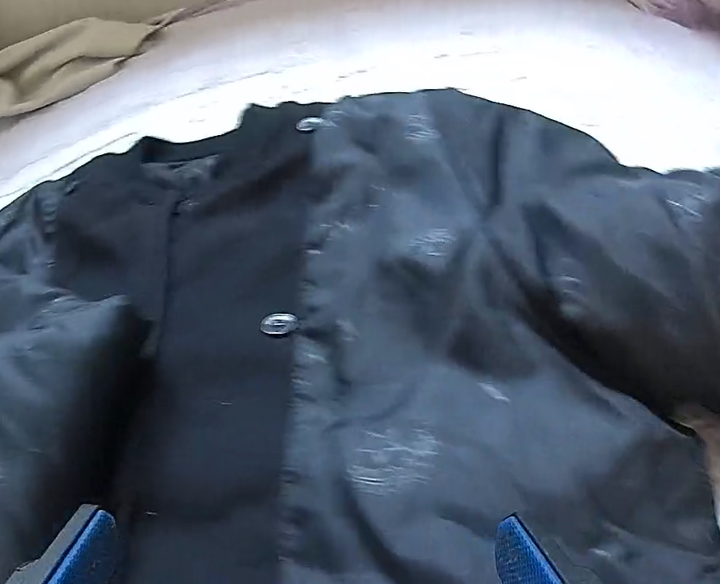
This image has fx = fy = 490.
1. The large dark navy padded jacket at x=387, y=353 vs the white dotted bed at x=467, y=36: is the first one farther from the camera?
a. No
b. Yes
a.
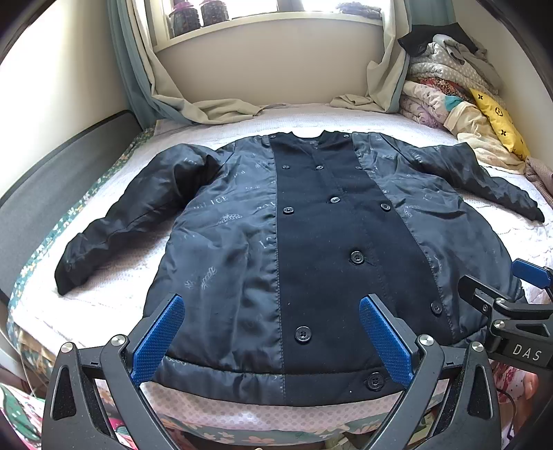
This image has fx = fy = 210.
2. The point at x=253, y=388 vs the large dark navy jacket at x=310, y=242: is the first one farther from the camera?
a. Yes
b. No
b.
